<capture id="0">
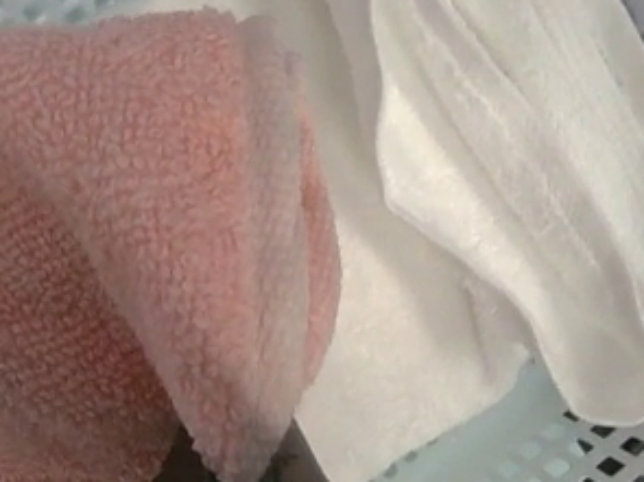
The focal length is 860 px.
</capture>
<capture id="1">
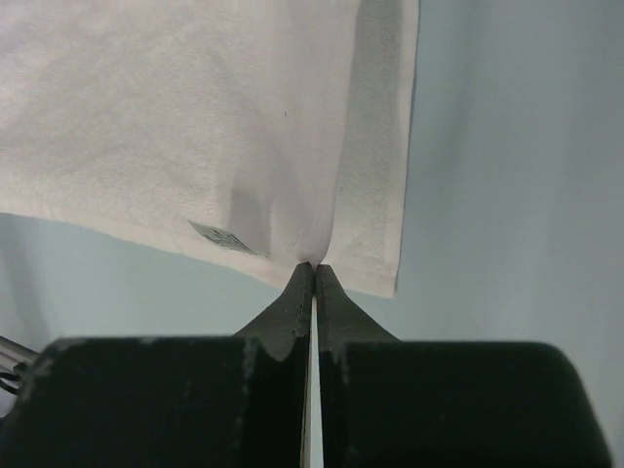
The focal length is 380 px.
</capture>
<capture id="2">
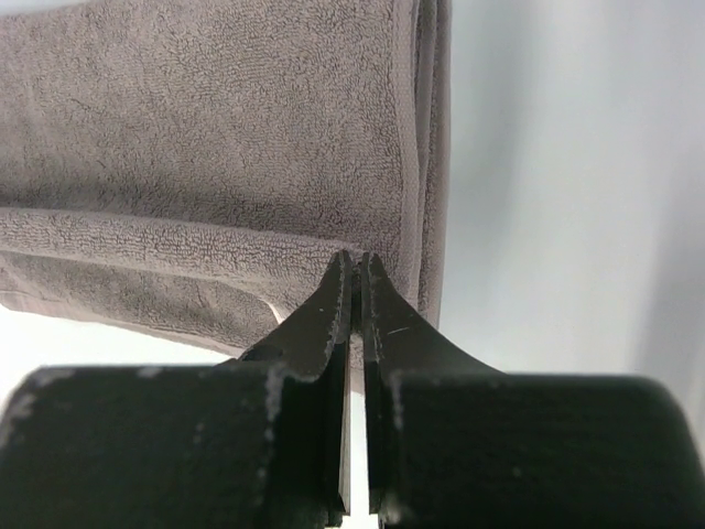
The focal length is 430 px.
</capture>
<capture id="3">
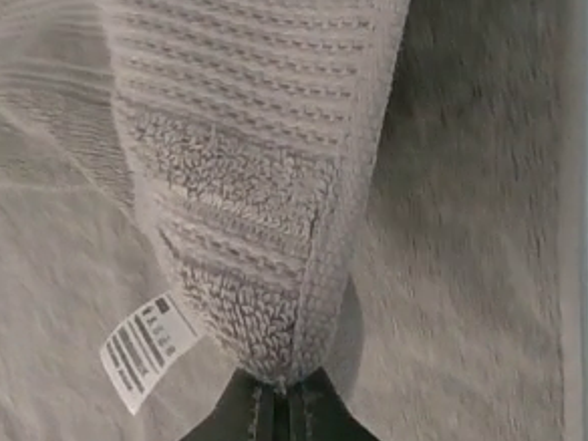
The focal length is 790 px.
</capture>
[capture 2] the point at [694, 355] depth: 17 cm
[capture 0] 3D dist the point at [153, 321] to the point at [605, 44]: 17 cm
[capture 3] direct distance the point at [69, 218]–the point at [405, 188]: 17 cm
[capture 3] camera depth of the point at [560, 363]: 20 cm
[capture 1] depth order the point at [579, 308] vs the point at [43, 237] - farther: the point at [43, 237]
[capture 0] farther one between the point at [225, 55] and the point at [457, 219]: the point at [457, 219]
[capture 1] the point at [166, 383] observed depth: 3 cm
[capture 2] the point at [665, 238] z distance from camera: 17 cm
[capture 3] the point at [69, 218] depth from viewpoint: 33 cm
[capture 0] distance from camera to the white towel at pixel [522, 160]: 24 cm
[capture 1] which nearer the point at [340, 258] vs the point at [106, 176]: the point at [340, 258]
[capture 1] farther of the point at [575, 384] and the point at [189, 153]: the point at [189, 153]
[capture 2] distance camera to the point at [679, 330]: 17 cm
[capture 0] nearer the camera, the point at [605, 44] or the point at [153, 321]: the point at [153, 321]
